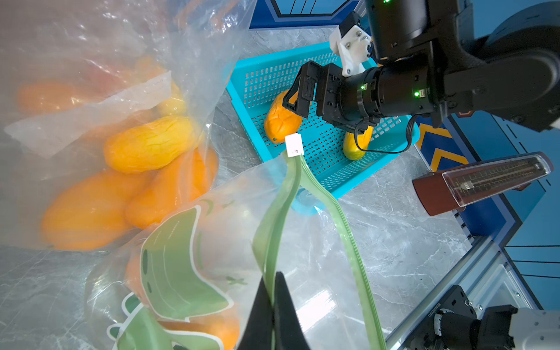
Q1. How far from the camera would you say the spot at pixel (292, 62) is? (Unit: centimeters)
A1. About 39.1 centimeters

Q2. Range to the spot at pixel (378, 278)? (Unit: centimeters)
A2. About 39.8 centimeters

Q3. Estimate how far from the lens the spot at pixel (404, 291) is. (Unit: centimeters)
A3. About 40.8 centimeters

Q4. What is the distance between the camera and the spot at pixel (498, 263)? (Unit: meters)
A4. About 0.519 meters

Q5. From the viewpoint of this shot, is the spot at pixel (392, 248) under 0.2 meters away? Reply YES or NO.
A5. NO

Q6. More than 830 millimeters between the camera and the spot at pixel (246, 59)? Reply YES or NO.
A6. NO

